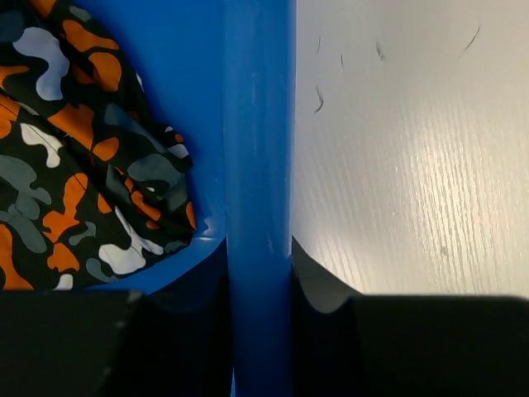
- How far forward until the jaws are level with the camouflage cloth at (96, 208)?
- About 4.6 centimetres.
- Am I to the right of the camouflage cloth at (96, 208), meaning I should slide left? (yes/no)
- Yes.
